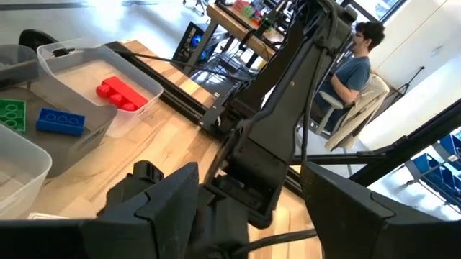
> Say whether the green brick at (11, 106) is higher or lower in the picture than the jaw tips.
Higher
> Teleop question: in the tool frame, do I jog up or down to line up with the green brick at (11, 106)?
Down
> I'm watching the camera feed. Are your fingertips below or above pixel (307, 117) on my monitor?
Below
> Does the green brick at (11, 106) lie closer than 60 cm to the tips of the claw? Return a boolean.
True
